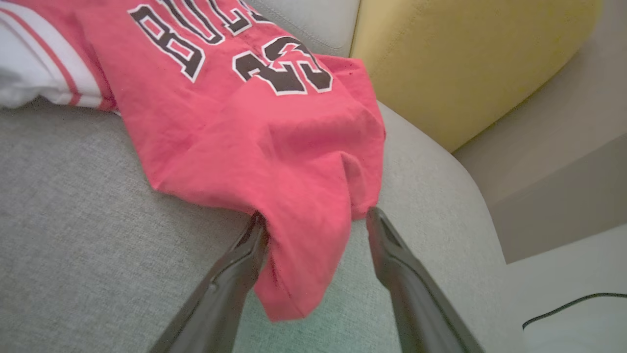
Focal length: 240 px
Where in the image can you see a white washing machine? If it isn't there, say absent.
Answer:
absent
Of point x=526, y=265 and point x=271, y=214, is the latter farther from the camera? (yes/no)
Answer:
No.
